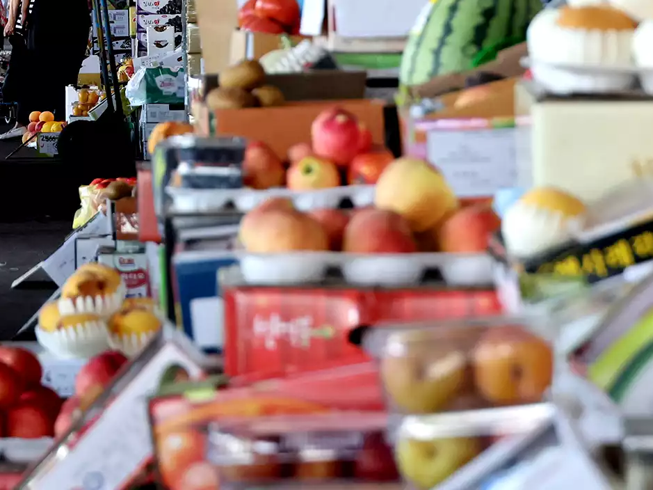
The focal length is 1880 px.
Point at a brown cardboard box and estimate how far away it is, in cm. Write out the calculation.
Location: (292, 121)
Opposite edges: (195, 128), (382, 115)
Apparent size = √((382 − 195)² + (128 − 115)²) = 187 px
Actual size ≈ 29.6 cm
Distance = focal length × actual size ÷ apparent size = 1880 × 29.6 ÷ 187 = 297.6 cm
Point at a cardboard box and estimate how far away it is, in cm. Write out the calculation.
Location: (327, 321)
Opposite edges: (226, 335), (496, 297)
Apparent size = √((496 − 226)² + (335 − 297)²) = 273 px
Actual size ≈ 28.7 cm
Distance = focal length × actual size ÷ apparent size = 1880 × 28.7 ÷ 273 = 197.6 cm
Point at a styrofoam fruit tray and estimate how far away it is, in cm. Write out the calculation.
Location: (365, 268)
Opposite edges: (240, 266), (491, 268)
Apparent size = √((491 − 240)² + (268 − 266)²) = 251 px
Actual size ≈ 27.3 cm
Distance = focal length × actual size ÷ apparent size = 1880 × 27.3 ÷ 251 = 204.5 cm
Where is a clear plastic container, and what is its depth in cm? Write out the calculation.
Location: (464, 362)
Opposite edges: (379, 368), (553, 359)
Apparent size = √((553 − 379)² + (368 − 359)²) = 174 px
Actual size ≈ 15.5 cm
Distance = focal length × actual size ÷ apparent size = 1880 × 15.5 ÷ 174 = 167.5 cm
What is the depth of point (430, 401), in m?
1.66
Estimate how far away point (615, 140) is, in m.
2.07
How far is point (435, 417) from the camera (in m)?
1.65
